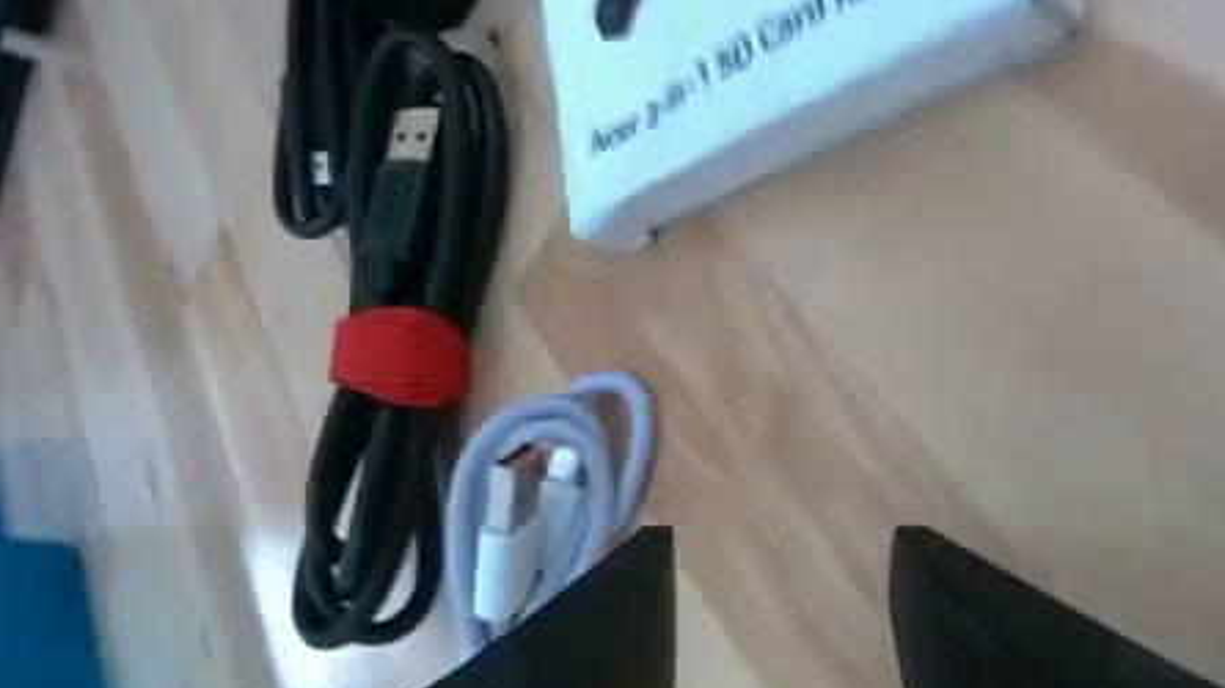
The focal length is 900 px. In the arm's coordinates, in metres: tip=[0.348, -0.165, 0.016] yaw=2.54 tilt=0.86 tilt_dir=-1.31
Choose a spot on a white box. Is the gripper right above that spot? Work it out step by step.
White box: pixel (752, 28)
Where the gripper would land: (887, 568)
Gap right in the picture ≈ -0.006 m
Gap up in the picture ≈ 0.077 m
Picture right, in the arm's axes = (cos(yaw), sin(yaw)) = (cos(2.54), sin(2.54)) = (-0.824, 0.566)
Picture up, in the arm's axes = (-sin(yaw), cos(yaw)) = (-0.566, -0.824)
Move = gap right · picture right + gap up · picture up = -0.006 · (-0.824, 0.566) + 0.077 · (-0.566, -0.824) = (-0.039, -0.067) m
Goal = tip + move = (0.348, -0.165) + (-0.039, -0.067) = (0.309, -0.232) m
Distance to move = √((-0.039)² + (-0.067)²) = 0.078 m
Lined up (within 0.02 m)? 0.078 ≥ 0.02, so no
